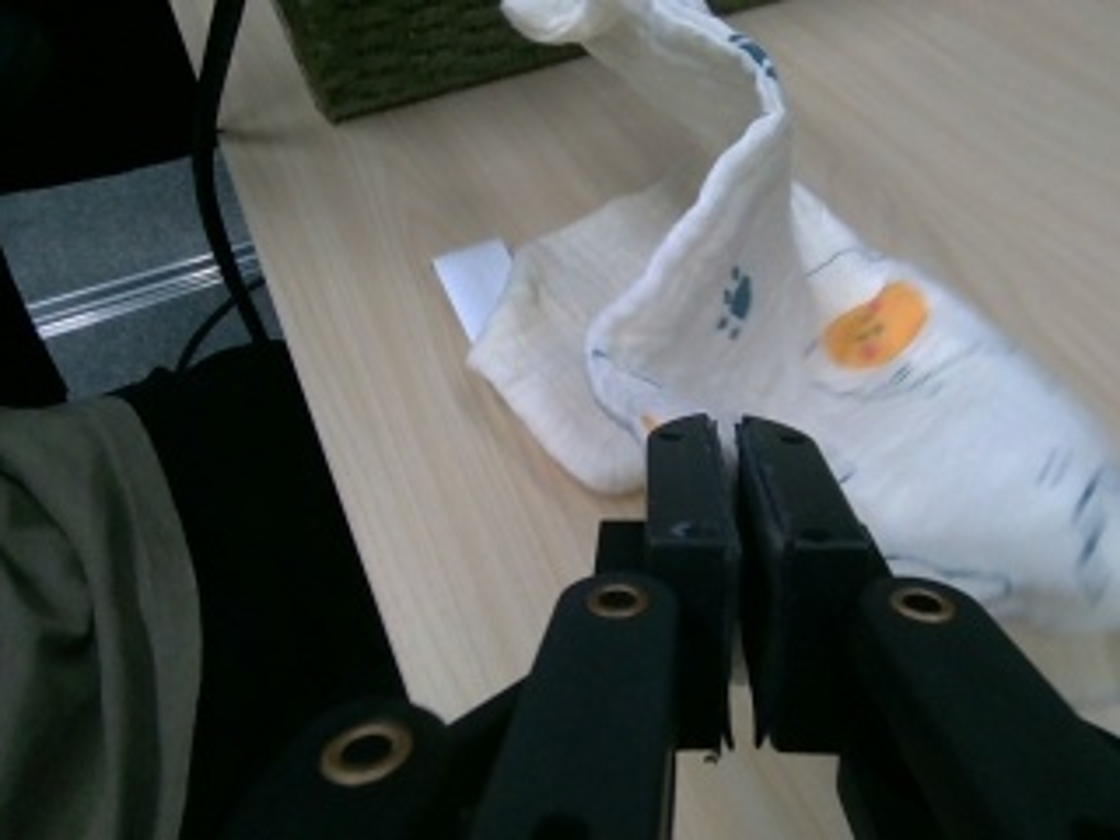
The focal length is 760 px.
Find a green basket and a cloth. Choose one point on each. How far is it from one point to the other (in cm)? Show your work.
Green basket: at (393, 54), depth ≈ 37.5 cm
Cloth: at (50, 596), depth ≈ 29.5 cm
Gap across the image ≈ 27.3 cm
Depth gap = 37.5 - 29.5 = 8.0 cm
Total distance = sqrt(gap across the image^2 + depth gap^2) = sqrt(27.3^2 + 8.0^2) = 28.4 cm
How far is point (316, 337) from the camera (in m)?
0.29
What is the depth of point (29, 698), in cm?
26.6
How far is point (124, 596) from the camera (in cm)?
29.8
